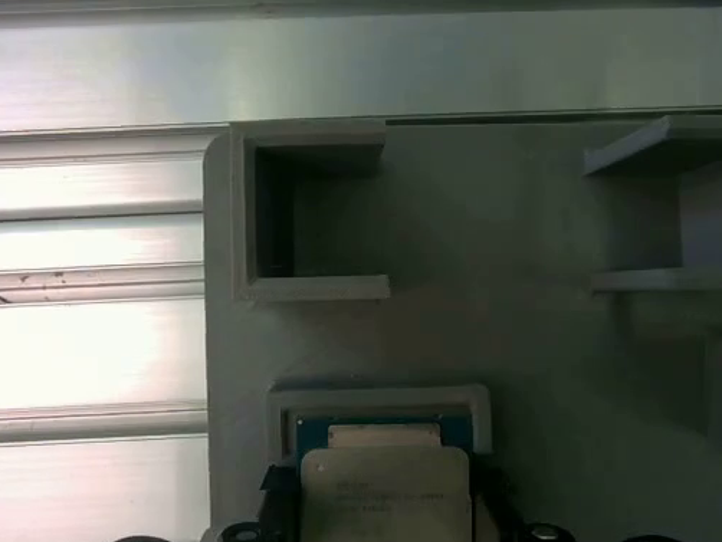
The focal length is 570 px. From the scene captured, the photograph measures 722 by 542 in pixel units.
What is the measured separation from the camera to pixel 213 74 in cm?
16.3

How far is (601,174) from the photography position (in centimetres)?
16.0

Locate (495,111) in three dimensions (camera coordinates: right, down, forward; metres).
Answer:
(0.039, -0.047, 0.166)

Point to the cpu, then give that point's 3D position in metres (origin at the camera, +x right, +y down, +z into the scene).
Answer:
(384,522), at (0.006, 0.061, 0.138)

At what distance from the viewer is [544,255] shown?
16.0 cm

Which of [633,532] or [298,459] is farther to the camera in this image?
[633,532]

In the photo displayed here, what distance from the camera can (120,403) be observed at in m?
0.16

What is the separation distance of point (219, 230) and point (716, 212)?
13.0 centimetres

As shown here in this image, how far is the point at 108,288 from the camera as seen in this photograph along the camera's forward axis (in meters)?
0.16

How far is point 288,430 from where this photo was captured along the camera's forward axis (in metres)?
0.14

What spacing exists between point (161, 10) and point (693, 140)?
145 millimetres

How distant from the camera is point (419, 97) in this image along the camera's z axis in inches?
6.51

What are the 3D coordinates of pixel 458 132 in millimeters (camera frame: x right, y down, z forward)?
(27, -39, 160)

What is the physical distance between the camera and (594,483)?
0.527 ft

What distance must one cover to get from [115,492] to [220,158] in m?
0.10

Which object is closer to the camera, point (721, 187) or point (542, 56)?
point (721, 187)

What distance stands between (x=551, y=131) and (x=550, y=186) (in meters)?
0.01
